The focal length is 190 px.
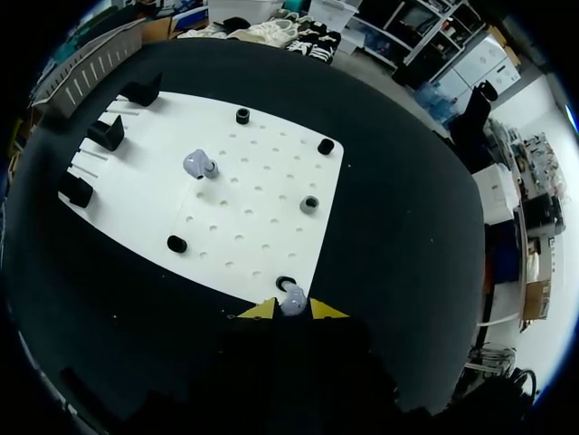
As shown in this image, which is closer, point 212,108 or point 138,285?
point 138,285

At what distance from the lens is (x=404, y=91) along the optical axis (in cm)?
175.4

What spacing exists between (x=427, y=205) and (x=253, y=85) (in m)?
0.261

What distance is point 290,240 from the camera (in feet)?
0.459

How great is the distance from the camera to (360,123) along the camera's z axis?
7.91 inches

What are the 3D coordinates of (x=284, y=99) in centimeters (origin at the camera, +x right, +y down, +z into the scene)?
(-1.0, -14.4, 18.0)

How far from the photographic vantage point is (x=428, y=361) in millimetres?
159

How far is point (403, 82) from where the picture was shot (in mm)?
1731

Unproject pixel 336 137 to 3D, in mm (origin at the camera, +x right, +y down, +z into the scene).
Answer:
(45, -96, 184)

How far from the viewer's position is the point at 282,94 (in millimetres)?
181

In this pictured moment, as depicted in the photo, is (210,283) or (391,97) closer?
(210,283)

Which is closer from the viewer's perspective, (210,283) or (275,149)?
(210,283)

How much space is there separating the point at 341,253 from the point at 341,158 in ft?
0.290

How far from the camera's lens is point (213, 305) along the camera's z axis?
12.3 cm

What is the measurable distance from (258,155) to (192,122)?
7.5cm

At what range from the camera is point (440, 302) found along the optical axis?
7.06 inches

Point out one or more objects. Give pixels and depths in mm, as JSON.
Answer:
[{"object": "earbud", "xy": [291, 297], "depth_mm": 89}]

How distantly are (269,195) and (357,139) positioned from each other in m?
0.129
